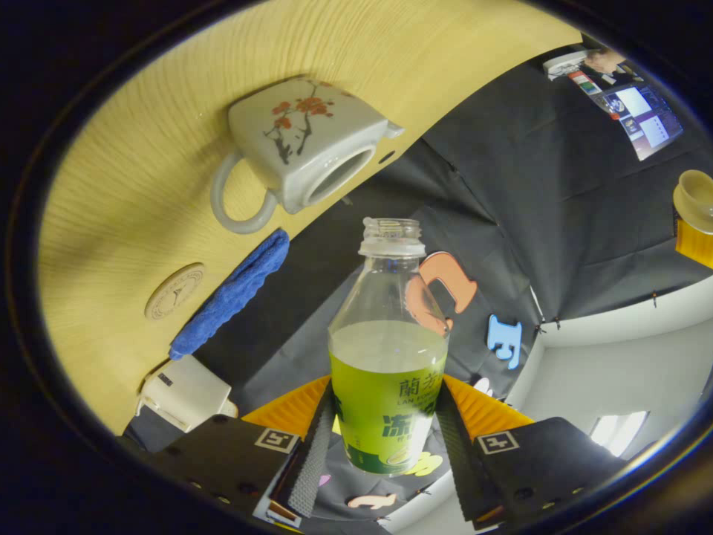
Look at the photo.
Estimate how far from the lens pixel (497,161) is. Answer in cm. It's about 66.8 cm away.
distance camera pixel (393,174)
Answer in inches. Roughly 32.5 in from the viewpoint.
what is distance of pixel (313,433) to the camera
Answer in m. Roughly 0.072 m.
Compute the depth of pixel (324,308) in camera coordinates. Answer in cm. Estimated at 66.7 cm.
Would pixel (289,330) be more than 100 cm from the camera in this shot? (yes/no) No
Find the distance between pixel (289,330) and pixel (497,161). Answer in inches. 37.0 in
